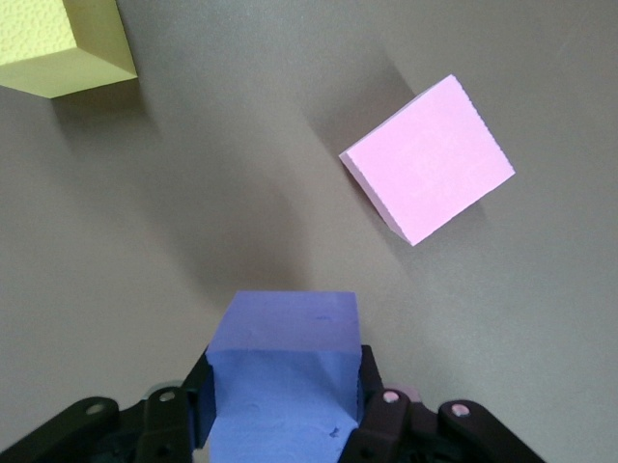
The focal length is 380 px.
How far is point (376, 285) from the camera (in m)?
0.258
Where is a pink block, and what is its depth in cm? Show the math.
Position in the image: (432, 159)
Endpoints: (395, 114), (463, 209)
Apparent span = sqrt((463 - 395)^2 + (209 - 114)^2) = 117 px
Actual span ≈ 5.9 cm
Distance from the camera = focal length * actual span / apparent span = 380 * 5.9 / 117 = 19.2 cm
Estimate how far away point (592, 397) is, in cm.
27.1
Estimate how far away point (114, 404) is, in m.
0.111
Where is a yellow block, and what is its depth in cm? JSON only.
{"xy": [65, 47], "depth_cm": 17.6}
